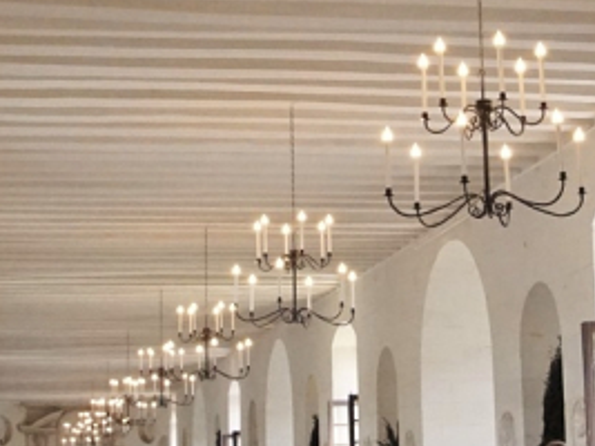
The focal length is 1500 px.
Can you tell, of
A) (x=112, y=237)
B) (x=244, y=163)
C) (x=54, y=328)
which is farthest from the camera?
(x=54, y=328)

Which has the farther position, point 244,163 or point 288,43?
point 244,163

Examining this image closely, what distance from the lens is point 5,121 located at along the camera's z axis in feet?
37.3

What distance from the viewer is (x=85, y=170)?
43.5 ft

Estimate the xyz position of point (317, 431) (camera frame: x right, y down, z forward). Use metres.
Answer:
(0.31, 3.16, 22.77)

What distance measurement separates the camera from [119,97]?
10638mm

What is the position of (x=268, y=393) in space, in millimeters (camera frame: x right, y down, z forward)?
(-494, 2963, 26182)

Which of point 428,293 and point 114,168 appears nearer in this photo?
point 114,168

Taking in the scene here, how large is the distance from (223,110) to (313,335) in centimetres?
1189

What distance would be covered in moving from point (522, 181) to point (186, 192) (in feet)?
10.4

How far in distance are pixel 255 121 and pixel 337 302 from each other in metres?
10.4

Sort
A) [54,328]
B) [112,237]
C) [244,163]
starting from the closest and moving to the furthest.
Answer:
[244,163], [112,237], [54,328]

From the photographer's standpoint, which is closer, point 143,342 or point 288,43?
point 288,43

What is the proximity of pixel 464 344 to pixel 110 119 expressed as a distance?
7.19m

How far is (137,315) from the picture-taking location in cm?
2459

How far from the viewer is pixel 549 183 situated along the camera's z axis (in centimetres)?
1299

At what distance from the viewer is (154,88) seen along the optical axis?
10519mm

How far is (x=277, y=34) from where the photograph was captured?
362 inches

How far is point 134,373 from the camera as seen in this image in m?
34.6

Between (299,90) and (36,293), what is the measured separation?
11.5 m

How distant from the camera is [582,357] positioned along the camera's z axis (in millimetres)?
12043

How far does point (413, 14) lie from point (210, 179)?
5.05 m

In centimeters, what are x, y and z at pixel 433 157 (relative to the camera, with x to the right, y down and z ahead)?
(119, -57, 1304)
